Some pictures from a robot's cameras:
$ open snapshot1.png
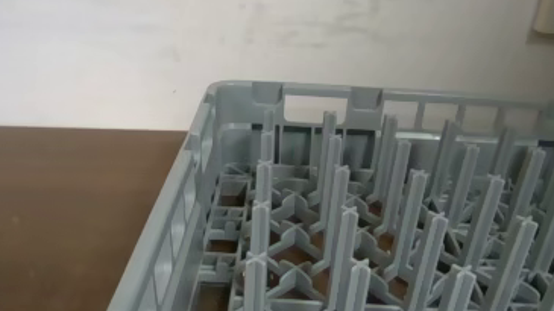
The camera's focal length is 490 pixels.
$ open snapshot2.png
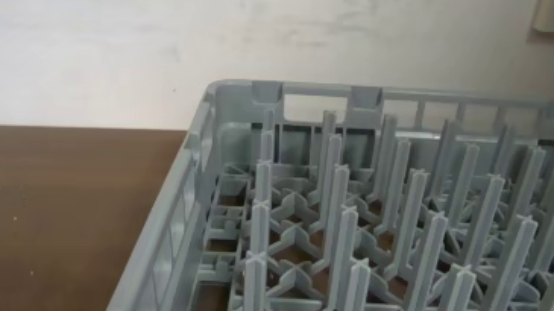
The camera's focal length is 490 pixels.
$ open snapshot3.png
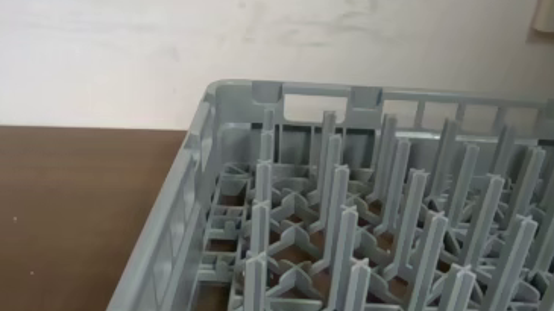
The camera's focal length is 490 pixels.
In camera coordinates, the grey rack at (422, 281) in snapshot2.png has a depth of 12.3 inches.
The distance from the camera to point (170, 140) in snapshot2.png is 23.5 inches.
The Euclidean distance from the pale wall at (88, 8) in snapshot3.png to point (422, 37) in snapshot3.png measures 15.2 inches.
